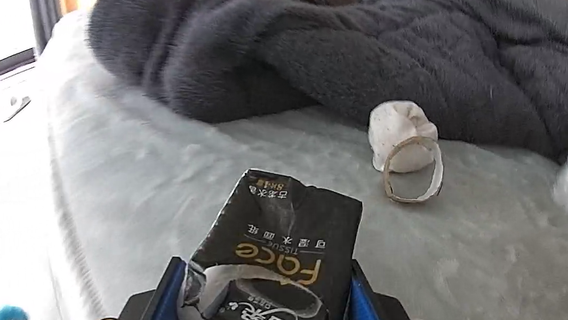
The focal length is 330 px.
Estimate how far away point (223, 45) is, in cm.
25.6
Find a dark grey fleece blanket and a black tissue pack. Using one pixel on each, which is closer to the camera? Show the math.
Dark grey fleece blanket: at (201, 26), depth ≈ 25.4 cm
Black tissue pack: at (270, 274), depth ≈ 10.7 cm
Comparison: 10.7 < 25.4
Closer: black tissue pack
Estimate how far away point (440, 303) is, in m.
0.155
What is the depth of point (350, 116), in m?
0.312
